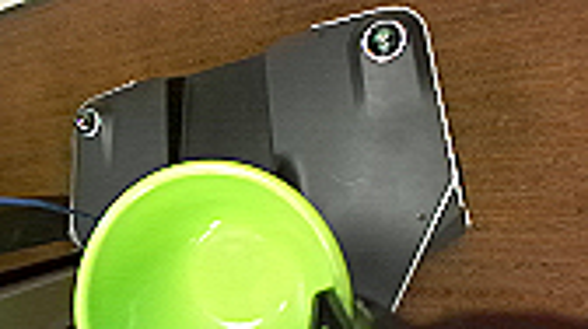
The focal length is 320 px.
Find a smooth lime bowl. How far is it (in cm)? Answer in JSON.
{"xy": [211, 253], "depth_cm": 17.0}
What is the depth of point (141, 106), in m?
0.566
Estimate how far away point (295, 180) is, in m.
0.439
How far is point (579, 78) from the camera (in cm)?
51.8
